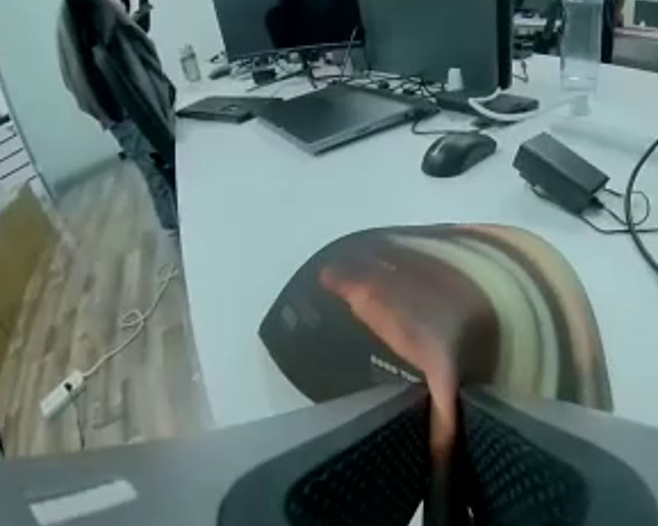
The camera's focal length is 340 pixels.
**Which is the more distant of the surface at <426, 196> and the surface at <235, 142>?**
surface at <235, 142>

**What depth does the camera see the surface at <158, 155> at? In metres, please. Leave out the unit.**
0.964

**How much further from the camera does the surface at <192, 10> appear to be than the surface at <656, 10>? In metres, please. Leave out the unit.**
1.763

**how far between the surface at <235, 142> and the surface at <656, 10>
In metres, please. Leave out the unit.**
3.429

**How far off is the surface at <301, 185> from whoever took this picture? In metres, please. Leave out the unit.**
0.449

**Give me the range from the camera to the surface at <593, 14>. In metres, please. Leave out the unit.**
0.427

